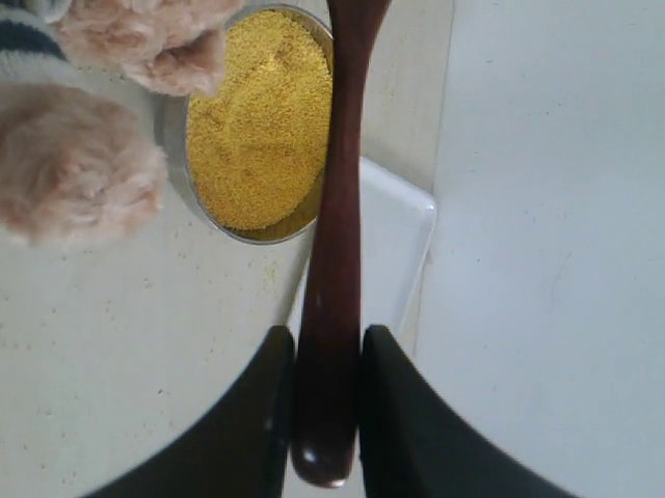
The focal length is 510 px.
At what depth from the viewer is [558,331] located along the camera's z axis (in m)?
0.52

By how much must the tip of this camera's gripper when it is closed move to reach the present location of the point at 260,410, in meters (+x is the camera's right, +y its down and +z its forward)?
(-0.010, -0.003, -0.040)

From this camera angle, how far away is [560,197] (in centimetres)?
49.7

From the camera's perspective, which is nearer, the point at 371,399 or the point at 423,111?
the point at 371,399

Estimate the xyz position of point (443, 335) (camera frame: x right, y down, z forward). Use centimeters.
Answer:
(13.7, 13.1, 62.0)

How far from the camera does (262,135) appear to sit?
0.33 metres

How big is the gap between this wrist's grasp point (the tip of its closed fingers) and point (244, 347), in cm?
31.1

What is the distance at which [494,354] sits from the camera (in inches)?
22.73

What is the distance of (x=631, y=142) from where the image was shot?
0.45m

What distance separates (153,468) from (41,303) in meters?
0.26

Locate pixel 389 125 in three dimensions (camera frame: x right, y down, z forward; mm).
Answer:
(57, -100, 498)

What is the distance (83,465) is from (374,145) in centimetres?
34.2

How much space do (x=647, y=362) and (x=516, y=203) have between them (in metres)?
0.19

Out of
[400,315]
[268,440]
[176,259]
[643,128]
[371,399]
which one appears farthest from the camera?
[400,315]

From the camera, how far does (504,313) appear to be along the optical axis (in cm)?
56.0

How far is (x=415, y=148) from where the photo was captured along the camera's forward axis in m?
0.54

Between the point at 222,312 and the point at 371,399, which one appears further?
the point at 222,312

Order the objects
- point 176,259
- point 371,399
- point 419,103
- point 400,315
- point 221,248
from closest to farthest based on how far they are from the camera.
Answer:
point 371,399 < point 176,259 < point 221,248 < point 419,103 < point 400,315

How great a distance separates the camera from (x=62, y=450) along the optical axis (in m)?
0.32

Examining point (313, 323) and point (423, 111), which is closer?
point (313, 323)

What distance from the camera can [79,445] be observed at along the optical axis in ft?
1.07

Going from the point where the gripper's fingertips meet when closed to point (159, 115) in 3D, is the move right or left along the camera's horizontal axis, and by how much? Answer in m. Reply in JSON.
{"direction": "left", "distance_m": 0.093}

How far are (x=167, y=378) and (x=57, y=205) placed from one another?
275mm

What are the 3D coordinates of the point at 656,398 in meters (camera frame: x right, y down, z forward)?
(0.297, 0.156, 0.470)

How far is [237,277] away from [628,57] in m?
0.37

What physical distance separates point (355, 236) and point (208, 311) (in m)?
0.29

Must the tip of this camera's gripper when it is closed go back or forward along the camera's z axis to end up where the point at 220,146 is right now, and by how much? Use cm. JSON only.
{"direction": "forward", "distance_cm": 18.1}
